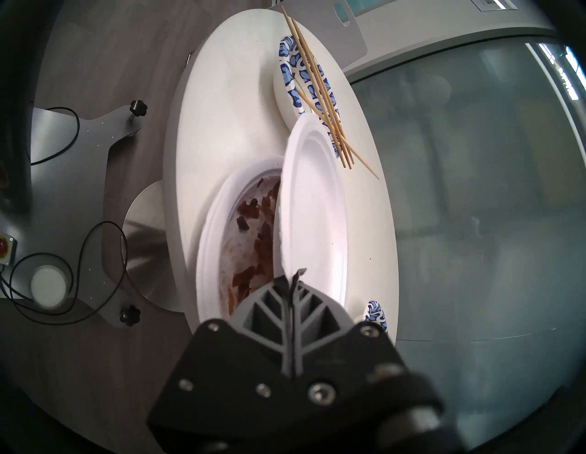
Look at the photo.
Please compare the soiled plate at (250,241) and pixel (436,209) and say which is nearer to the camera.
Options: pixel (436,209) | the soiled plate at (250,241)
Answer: the soiled plate at (250,241)
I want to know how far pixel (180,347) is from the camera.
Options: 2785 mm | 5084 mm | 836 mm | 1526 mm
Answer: 836 mm
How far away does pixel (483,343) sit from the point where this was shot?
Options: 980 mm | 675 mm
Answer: 675 mm
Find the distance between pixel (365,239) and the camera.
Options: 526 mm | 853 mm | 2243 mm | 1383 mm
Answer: 526 mm
